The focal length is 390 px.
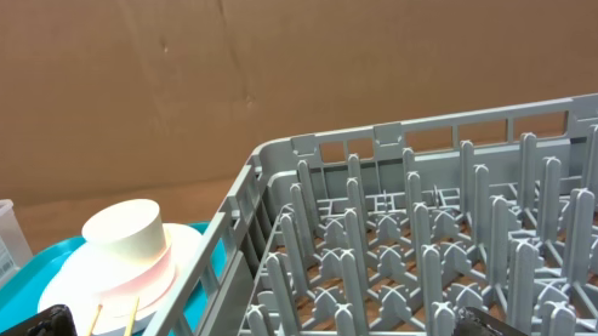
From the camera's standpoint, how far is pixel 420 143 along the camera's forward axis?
487 millimetres

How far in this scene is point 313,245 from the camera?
396 mm

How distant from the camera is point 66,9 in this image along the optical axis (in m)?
0.563

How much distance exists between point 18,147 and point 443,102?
72.6 centimetres

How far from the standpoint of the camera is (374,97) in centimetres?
56.7

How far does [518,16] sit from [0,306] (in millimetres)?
711

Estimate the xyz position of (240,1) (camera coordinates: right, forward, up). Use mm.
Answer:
(-79, 532, 224)

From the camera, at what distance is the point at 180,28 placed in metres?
0.557

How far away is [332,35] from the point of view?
0.538m

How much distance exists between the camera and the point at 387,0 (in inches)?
20.20

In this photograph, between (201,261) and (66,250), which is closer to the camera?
(201,261)

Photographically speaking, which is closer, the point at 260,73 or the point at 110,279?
the point at 110,279

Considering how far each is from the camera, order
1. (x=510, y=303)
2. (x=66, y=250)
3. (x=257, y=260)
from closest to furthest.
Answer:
(x=510, y=303) → (x=257, y=260) → (x=66, y=250)

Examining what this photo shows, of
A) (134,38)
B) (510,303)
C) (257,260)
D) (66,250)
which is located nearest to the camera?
(510,303)

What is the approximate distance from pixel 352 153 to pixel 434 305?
0.253m

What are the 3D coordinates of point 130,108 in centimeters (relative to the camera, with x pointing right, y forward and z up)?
(-27.4, 62.0, 9.7)

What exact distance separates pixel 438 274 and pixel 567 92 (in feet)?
1.342

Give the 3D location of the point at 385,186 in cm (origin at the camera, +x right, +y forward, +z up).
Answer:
(9.8, 46.7, -2.2)

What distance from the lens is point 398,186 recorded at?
0.464m

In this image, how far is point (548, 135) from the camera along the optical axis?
46.0 centimetres

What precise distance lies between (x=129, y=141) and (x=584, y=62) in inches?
25.74

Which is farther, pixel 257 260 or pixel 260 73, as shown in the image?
pixel 260 73

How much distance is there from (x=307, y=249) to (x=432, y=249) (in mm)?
162
